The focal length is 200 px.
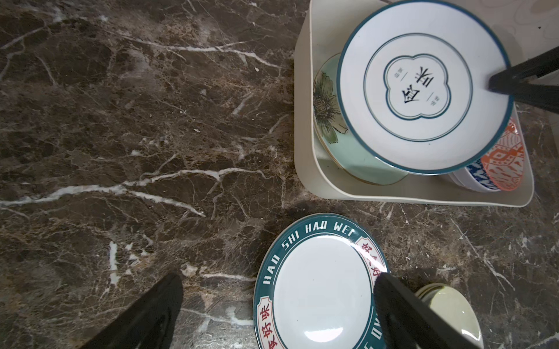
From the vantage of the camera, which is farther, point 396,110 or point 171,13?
point 171,13

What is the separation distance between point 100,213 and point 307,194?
23.3cm

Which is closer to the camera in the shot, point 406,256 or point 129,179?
point 129,179

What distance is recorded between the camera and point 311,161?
0.657ft

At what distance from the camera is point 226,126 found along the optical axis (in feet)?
0.84

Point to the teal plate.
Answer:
(360, 163)

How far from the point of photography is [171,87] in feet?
0.80

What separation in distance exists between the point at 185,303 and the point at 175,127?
18.4 centimetres

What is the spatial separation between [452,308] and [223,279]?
0.33 meters

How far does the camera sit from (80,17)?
0.23 metres

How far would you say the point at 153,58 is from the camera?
9.65 inches

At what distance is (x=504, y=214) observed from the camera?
0.38 m

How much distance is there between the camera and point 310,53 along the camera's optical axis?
0.21 meters

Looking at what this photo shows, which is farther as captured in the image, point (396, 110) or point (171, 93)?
point (171, 93)

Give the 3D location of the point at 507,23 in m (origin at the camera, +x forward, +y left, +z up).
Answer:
(0.456, -0.533, 0.327)

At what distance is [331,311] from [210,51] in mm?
356

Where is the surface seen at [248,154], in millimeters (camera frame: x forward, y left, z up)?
(257, 38, 24)

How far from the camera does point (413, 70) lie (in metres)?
0.22
